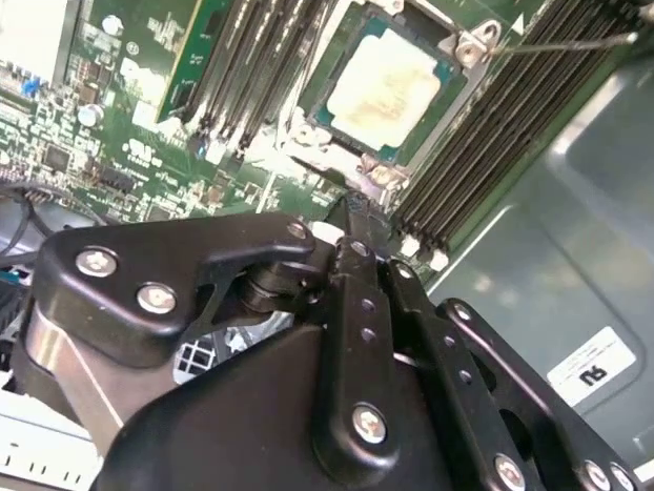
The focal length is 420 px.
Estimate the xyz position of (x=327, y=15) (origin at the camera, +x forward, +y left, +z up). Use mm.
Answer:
(182, 0, 101)

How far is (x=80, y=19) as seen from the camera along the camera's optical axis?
183mm

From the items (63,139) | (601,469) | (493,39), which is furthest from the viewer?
(63,139)

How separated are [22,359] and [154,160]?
165mm

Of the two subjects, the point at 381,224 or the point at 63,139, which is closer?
the point at 381,224

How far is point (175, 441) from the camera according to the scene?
0.173ft

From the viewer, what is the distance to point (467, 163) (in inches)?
8.58

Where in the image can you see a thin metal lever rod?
(576, 45)

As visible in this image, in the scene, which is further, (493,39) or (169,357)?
(493,39)

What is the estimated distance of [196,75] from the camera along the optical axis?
18.5 cm

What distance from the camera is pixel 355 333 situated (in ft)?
0.266

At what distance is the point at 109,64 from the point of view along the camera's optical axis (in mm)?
194

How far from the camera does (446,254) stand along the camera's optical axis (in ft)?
0.780

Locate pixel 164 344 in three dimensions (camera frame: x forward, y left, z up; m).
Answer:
(0.067, 0.026, -0.016)

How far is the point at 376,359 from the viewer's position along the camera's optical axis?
0.077m

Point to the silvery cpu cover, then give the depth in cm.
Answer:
[385,89], 19.3 cm

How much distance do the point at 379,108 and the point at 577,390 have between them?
5.63 inches

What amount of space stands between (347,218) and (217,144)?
88mm
